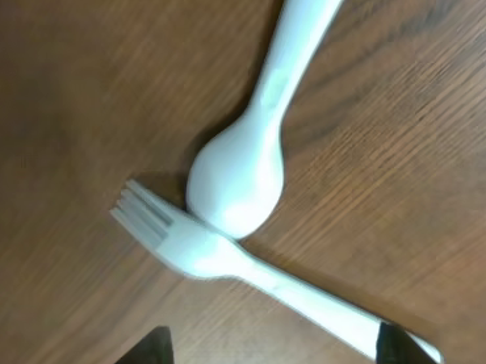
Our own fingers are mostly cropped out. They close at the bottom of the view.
What is the two-direction offset between the gripper axis and the spoon @ (234,185)? Use cm.
left 1.1 centimeters and up 0.9 centimeters
Horizontal alignment with the fork requires moving which way, left or right?
left
Where is the handle @ (301,9) relative to my fingertips, in my own frame? Use cm.
right 1.1 centimeters, up 6.8 centimeters and forward 7.3 centimeters
Still short of the spoon @ (234,185) after the jaws advance 5.2 centimeters straight ahead? Yes or no?
yes
